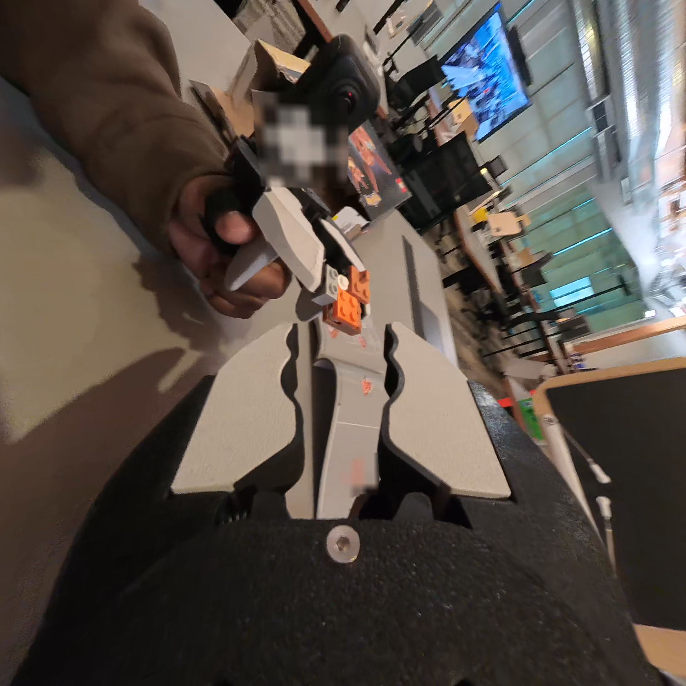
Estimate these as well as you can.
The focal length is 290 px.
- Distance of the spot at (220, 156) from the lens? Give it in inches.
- Approx. 9.1 in
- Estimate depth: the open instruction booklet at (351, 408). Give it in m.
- Approx. 0.311 m
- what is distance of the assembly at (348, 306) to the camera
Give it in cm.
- Approx. 14.3 cm
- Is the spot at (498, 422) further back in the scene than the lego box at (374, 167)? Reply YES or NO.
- NO
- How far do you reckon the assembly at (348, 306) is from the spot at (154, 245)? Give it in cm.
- Approx. 19.6 cm
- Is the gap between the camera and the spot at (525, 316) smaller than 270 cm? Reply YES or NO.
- NO
